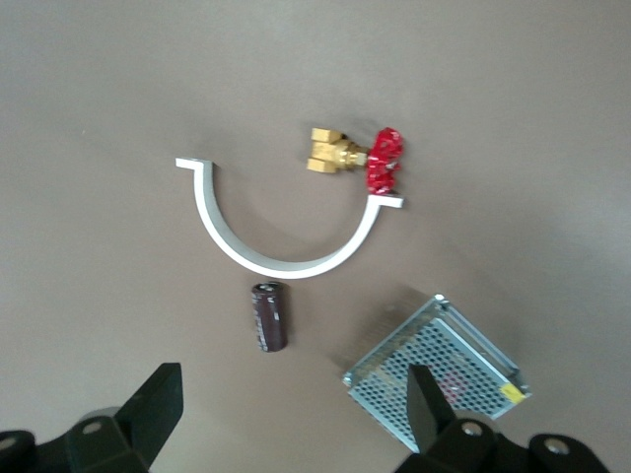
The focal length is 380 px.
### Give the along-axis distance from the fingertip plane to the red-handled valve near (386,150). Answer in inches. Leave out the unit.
5.1

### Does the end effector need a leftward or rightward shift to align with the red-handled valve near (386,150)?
right

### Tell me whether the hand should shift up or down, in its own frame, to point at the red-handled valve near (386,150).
up

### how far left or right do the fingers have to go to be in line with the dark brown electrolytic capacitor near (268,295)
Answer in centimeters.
left: 3.6

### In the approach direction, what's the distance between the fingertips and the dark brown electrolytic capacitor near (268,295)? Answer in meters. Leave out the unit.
0.190

